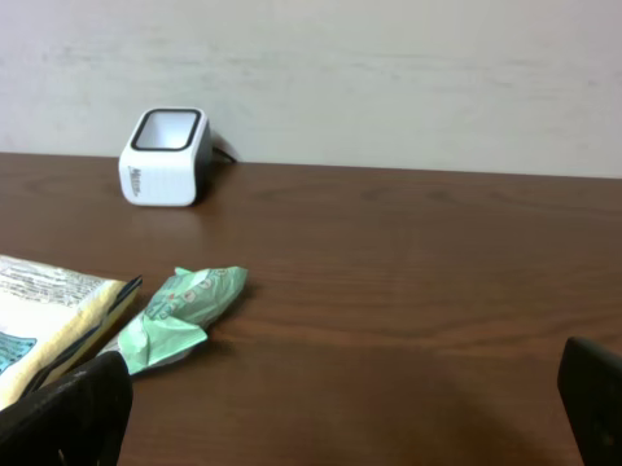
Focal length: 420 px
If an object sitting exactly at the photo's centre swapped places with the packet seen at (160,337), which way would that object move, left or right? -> Left.
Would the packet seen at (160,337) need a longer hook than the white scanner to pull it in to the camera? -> No.
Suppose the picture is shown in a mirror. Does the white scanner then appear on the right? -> Yes.
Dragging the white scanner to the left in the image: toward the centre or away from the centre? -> Away from the centre.
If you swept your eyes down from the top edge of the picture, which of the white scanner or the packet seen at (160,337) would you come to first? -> The white scanner.
